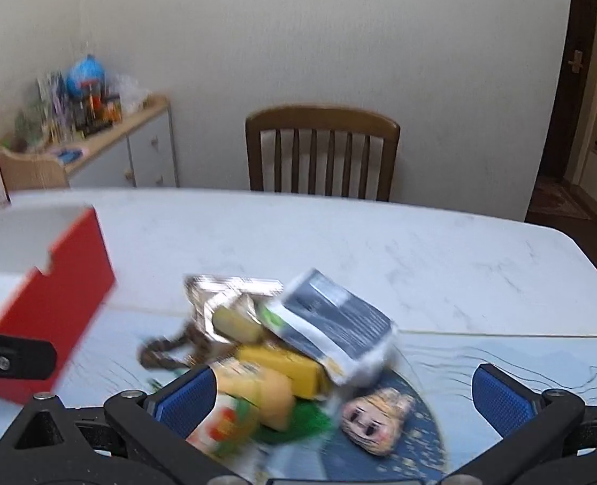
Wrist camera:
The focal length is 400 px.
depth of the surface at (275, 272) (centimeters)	48.3
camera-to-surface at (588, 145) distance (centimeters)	214.1
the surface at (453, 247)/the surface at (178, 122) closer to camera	surface at (453, 247)
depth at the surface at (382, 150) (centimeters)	111.3
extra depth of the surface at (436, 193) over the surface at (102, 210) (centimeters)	64.0
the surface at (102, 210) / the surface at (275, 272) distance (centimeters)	36.6
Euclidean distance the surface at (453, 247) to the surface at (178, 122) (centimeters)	105.5
